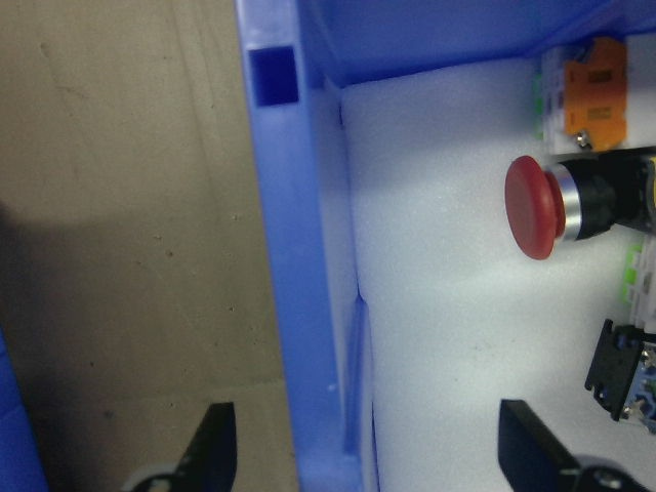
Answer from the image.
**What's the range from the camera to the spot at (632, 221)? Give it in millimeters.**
Roughly 164 millimeters

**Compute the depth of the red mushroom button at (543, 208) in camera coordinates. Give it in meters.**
Roughly 0.159 meters

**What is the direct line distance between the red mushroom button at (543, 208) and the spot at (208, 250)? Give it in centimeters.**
Roughly 15.6 centimeters

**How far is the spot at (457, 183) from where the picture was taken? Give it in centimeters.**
Roughly 19.4 centimeters

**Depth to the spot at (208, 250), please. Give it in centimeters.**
Roughly 23.8 centimeters

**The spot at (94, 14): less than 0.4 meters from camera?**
Yes

